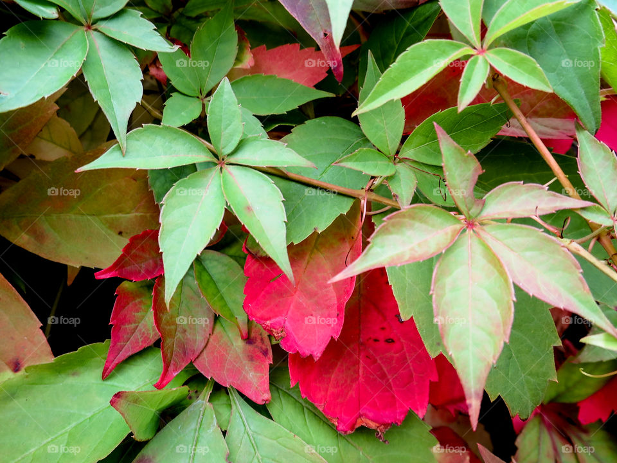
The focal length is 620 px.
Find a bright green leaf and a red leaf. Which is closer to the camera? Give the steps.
Bright green leaf: at (188, 222), depth ≈ 24.9 cm
Red leaf: at (369, 363), depth ≈ 31.5 cm
Comparison: 24.9 < 31.5
Closer: bright green leaf
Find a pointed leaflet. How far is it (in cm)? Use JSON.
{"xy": [472, 312], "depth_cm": 21.9}
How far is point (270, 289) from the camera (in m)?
0.294
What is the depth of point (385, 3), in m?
0.312
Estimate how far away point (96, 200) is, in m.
0.324
